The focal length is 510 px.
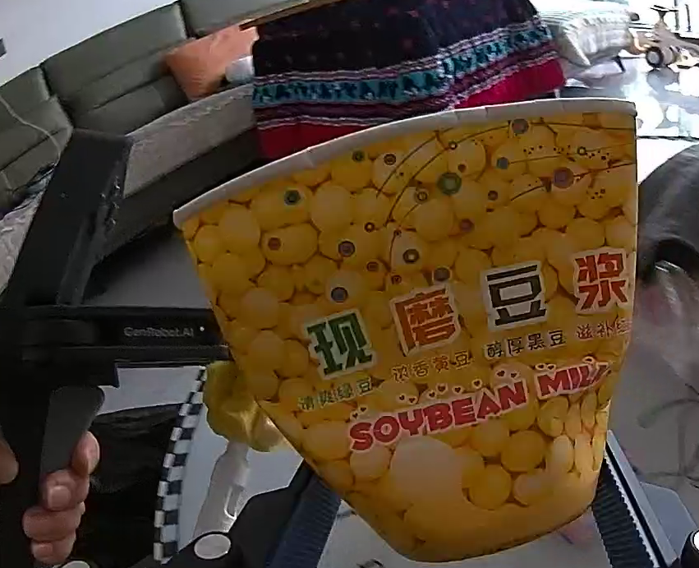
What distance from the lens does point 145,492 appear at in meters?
0.760

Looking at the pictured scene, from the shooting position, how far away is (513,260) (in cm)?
8.1

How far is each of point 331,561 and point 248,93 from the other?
77.01 inches

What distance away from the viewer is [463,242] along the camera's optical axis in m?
0.081

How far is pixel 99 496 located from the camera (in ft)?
2.320

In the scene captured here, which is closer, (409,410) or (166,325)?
(409,410)

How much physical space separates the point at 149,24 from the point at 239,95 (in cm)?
87.3

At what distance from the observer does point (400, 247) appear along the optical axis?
0.270ft

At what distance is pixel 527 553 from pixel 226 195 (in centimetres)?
21.3

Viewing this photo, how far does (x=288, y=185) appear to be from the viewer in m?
0.082

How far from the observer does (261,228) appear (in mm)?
84

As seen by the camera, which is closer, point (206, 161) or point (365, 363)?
point (365, 363)

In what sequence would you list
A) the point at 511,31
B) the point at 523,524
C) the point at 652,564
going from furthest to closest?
the point at 511,31 → the point at 523,524 → the point at 652,564

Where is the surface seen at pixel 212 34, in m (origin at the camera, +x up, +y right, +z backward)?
(1.238, -0.745, -2.264)

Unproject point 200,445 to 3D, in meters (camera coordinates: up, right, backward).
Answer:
(-0.110, -0.109, -0.334)

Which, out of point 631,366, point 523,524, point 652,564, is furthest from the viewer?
point 631,366

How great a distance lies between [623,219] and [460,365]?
3.9cm

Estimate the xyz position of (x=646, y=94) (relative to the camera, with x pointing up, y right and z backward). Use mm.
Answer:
(984, 1417, -2070)

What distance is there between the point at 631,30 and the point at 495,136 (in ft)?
9.684

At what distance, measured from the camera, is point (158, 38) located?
2218mm

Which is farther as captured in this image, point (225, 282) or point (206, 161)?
point (206, 161)

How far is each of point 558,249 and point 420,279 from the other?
0.024m

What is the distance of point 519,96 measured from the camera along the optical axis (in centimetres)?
181.4
